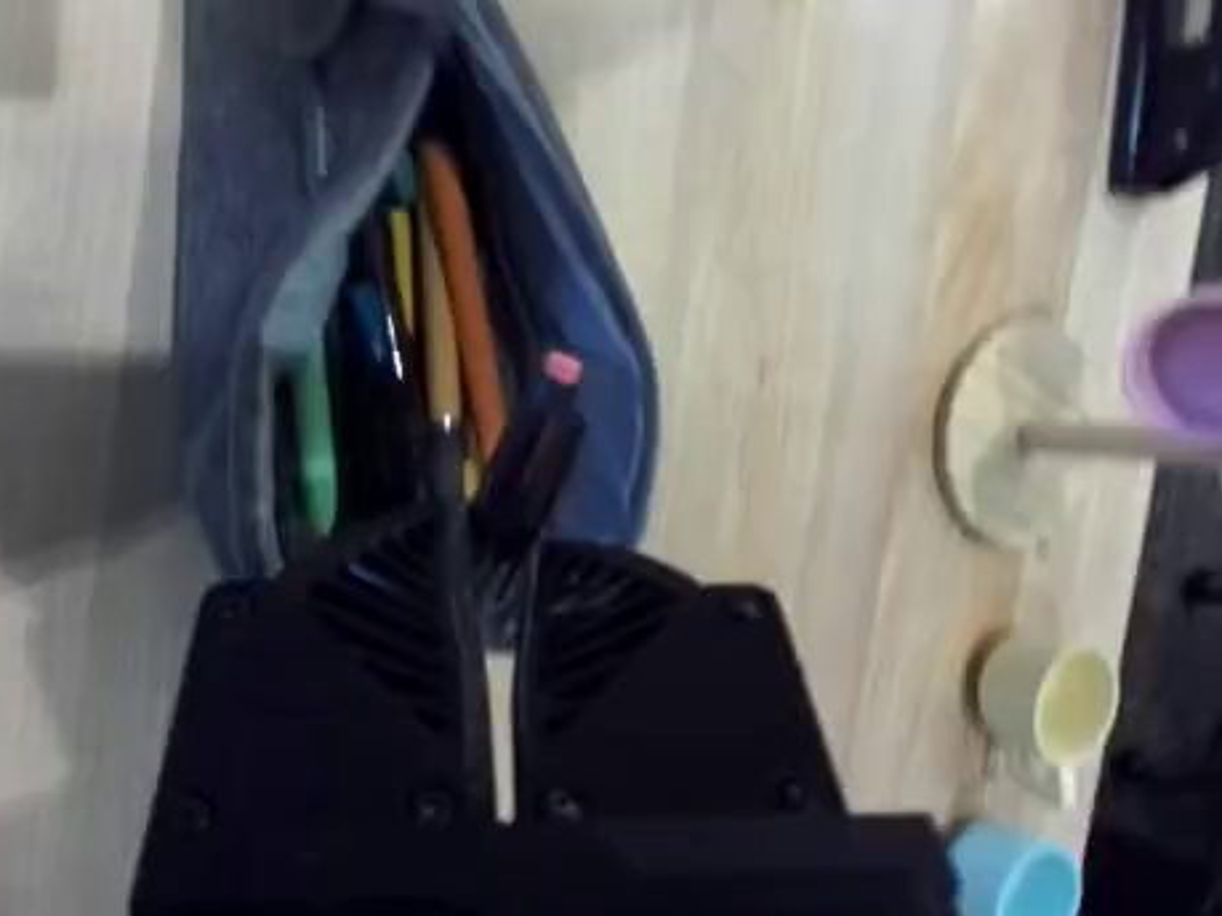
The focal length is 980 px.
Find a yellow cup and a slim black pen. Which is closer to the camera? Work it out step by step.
Yellow cup: pixel (1050, 706), depth: about 43.6 cm
Slim black pen: pixel (531, 480), depth: about 18.9 cm
Compare the depths: 18.9 < 43.6
Answer: slim black pen
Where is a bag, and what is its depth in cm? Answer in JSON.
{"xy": [597, 374], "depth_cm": 26.9}
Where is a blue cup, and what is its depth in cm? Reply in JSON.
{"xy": [1010, 893], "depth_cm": 44.1}
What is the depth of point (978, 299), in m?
0.43
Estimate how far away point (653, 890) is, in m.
0.10
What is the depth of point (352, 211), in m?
0.24
